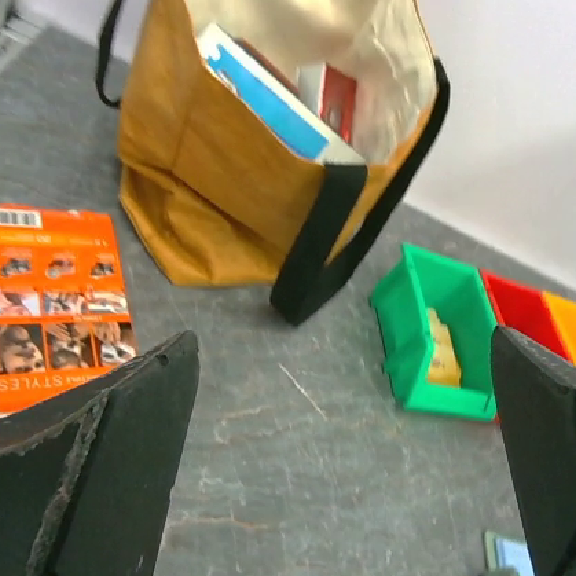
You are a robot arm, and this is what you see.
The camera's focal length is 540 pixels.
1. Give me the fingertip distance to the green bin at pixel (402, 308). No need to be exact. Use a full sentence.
Right now, the green bin is 447 millimetres from the gripper tips.
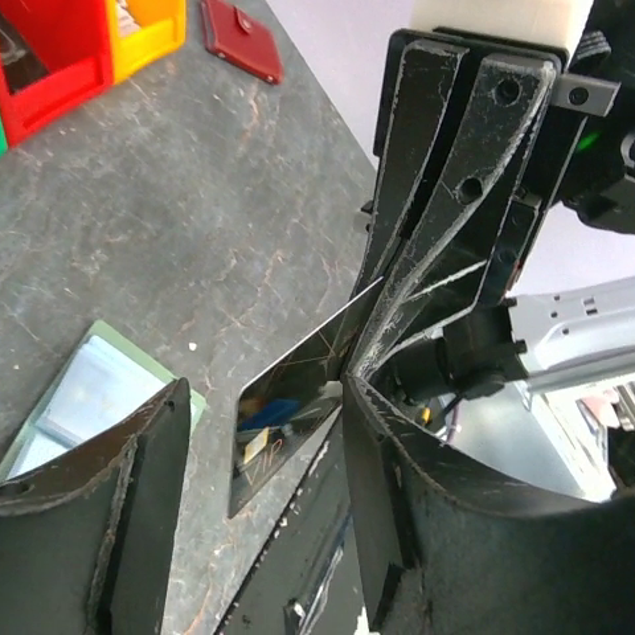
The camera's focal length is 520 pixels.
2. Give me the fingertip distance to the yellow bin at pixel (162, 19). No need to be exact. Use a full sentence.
Right now, the yellow bin is 446 millimetres from the gripper tips.
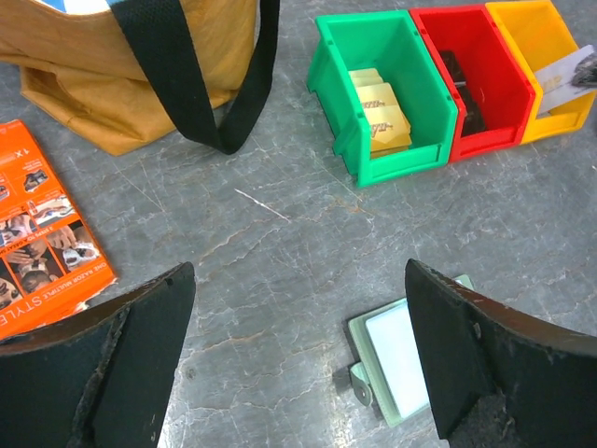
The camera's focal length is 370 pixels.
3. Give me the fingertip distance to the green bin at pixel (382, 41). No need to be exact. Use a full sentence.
Right now, the green bin is 389 millimetres from the gripper tips.
